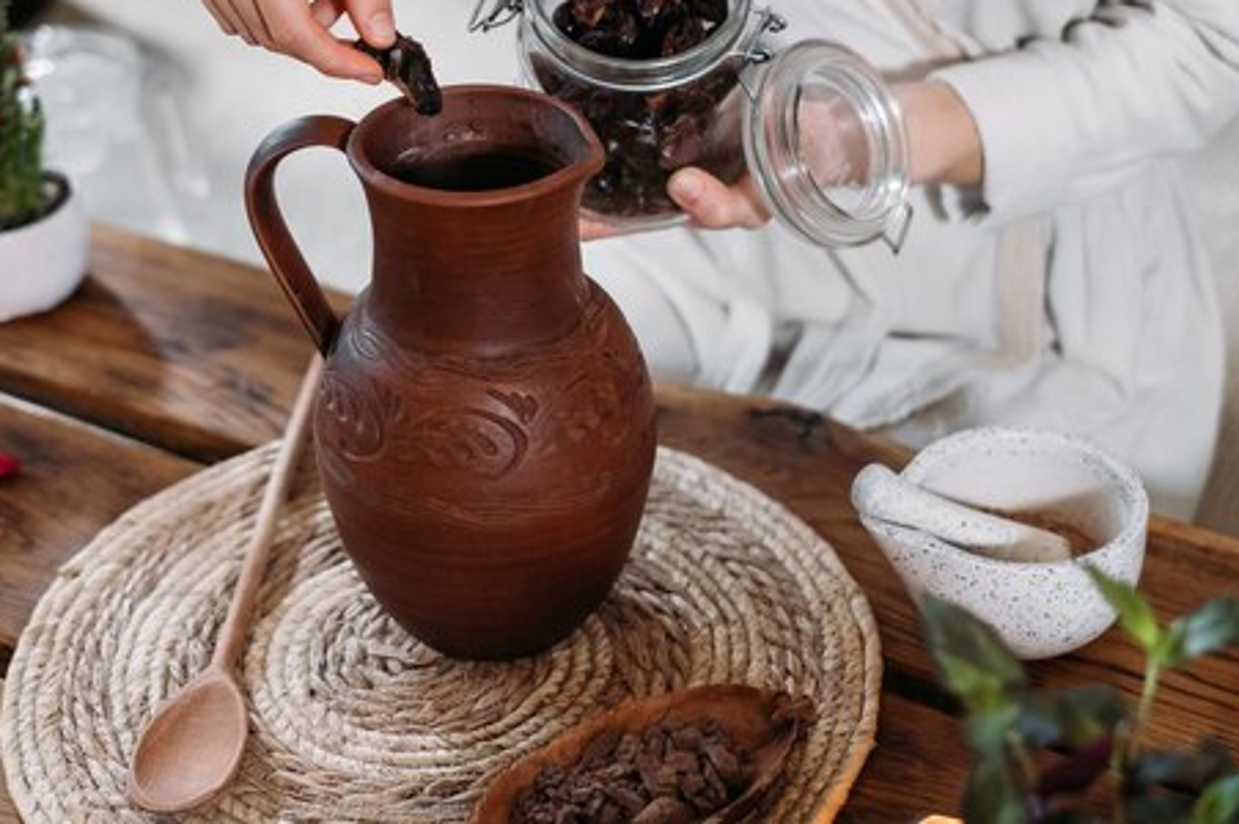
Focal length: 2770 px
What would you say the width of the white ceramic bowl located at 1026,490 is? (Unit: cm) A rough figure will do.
12

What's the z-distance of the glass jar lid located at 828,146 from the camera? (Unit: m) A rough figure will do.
1.24

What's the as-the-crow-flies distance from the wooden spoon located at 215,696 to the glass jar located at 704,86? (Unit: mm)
331

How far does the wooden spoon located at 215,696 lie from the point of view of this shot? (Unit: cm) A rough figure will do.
114

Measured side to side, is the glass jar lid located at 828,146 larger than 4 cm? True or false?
true

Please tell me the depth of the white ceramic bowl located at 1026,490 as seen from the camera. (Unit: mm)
1191

